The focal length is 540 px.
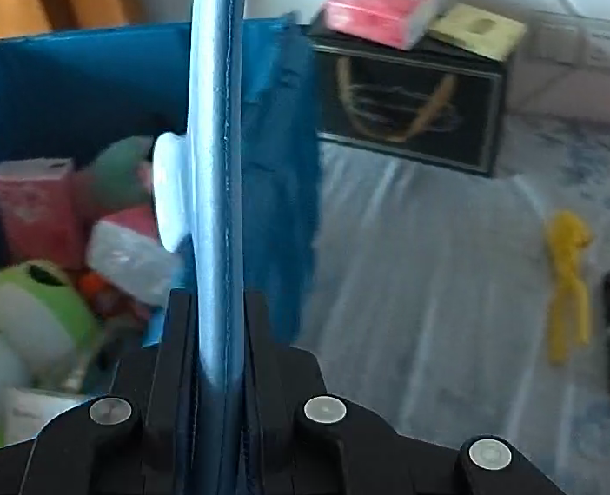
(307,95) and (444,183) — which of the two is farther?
(444,183)

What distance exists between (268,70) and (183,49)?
152mm

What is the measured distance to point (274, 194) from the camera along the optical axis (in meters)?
0.355

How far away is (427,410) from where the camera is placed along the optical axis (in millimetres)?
526

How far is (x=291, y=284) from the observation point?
1.405ft

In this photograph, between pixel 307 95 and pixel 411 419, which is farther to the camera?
pixel 411 419

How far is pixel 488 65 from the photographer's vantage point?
0.596m

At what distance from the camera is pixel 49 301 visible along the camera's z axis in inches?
16.43

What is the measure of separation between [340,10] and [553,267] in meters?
0.416

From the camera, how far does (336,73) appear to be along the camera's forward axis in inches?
27.23

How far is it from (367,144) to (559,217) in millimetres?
294

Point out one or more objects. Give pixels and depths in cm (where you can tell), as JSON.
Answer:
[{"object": "black box", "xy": [409, 109], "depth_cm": 68.6}, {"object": "boomerang", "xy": [228, 6]}]

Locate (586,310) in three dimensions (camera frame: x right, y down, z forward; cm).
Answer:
(33.5, 8.4, 57.2)

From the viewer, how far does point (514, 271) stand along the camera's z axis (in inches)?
24.46

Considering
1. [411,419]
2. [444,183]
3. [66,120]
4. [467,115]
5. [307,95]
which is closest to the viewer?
[307,95]

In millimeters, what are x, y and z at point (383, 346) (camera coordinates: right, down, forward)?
(87, 109, 578)

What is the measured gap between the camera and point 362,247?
66.9cm

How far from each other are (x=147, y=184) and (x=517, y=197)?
19.06 inches
